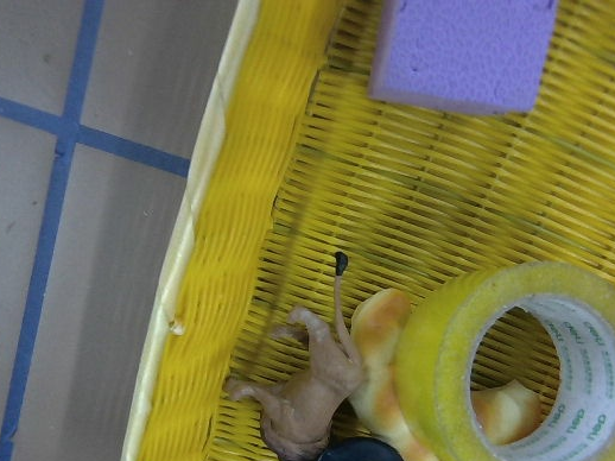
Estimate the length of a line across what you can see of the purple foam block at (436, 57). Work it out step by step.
True span ≈ 6.6 cm
Edges: (375, 57), (545, 57)
Span in pixels = 545 - 375 = 170 px
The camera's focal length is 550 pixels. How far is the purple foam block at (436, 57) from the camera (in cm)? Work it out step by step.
Distance from the camera = focal length × true span / span in pixels = 550 × 6.6 / 170 = 21.4 cm
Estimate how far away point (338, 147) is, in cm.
29.1
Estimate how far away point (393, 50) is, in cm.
22.1
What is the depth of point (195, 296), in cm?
26.2
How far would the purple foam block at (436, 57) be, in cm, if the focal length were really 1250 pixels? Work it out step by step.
Distance from the camera = focal length × true span / span in pixels = 1250 × 6.6 / 170 = 48.5 cm
